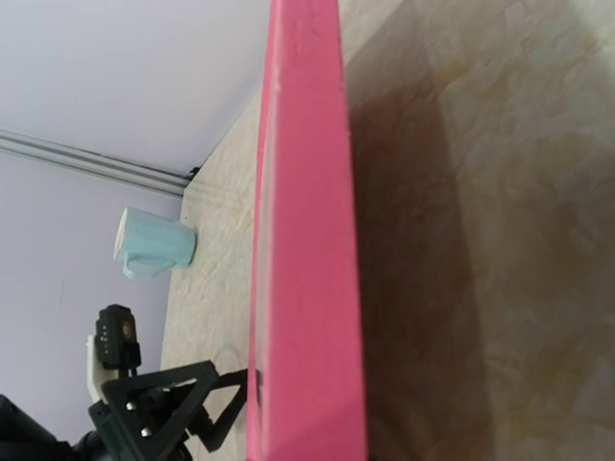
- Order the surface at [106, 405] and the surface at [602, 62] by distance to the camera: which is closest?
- The surface at [602, 62]
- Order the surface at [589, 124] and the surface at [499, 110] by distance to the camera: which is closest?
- The surface at [589, 124]
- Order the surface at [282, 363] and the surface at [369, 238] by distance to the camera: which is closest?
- The surface at [282, 363]
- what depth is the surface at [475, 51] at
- 27.8 centimetres
